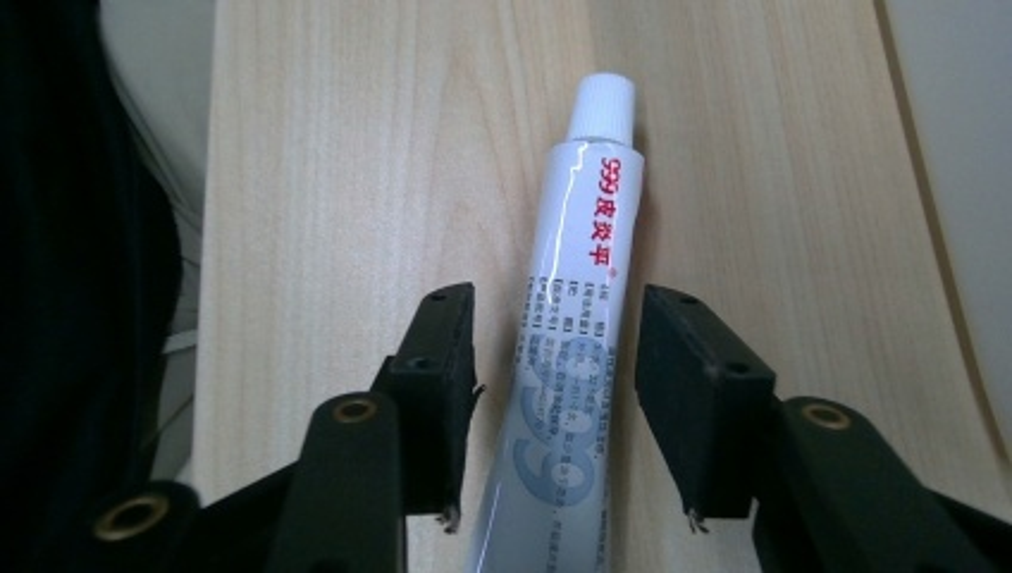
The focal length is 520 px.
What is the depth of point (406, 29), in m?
0.14
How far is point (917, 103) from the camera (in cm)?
11.7
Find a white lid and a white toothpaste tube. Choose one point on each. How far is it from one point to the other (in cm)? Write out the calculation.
White lid: pixel (605, 96), depth: about 11.2 cm
White toothpaste tube: pixel (542, 516), depth: about 9.7 cm
Gap in the image plane: about 8.6 cm
Depth gap = 11.2 - 9.7 = 1.5 cm
Distance = sqrt(gap in the image plane^2 + depth gap^2) = sqrt(8.6^2 + 1.5^2) = 8.7 cm
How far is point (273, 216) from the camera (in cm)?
13.5
